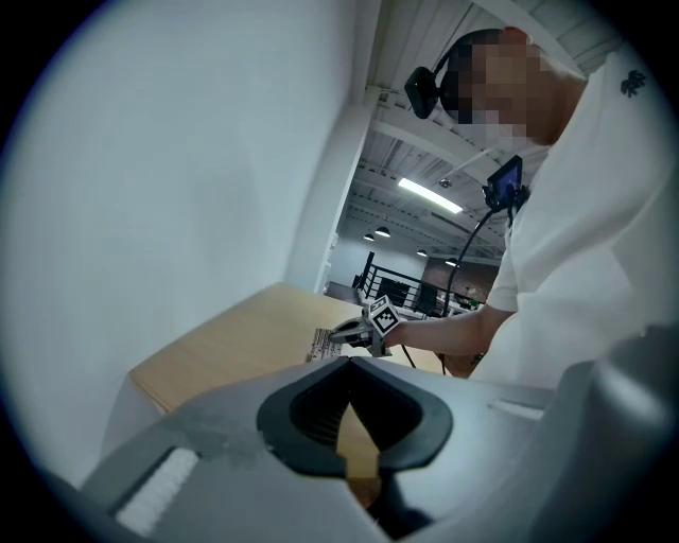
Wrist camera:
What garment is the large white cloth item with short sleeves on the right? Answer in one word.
Shirt
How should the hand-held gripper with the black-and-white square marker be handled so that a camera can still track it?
Hold it by its handle and keep the marker uncovered and clean.
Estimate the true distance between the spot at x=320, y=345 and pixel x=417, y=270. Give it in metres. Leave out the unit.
3.857
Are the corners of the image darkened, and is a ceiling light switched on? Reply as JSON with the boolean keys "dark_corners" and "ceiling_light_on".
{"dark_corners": true, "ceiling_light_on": true}
